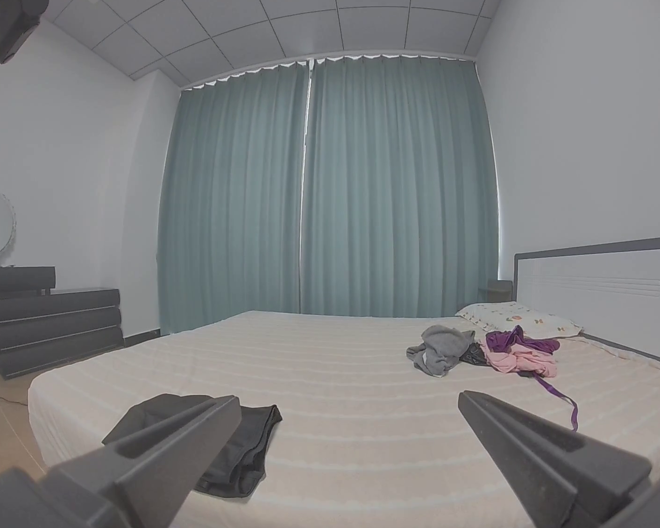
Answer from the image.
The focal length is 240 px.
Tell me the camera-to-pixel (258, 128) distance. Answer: Approximately 2.18 m.
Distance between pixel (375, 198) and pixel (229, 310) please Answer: Approximately 1.67 m.
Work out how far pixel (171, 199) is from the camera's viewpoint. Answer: Approximately 2.36 m.
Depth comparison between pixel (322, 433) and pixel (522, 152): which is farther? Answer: Pixel (522, 152).
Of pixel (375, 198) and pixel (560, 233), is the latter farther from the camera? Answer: No.
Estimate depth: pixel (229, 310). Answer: Approximately 2.19 m.
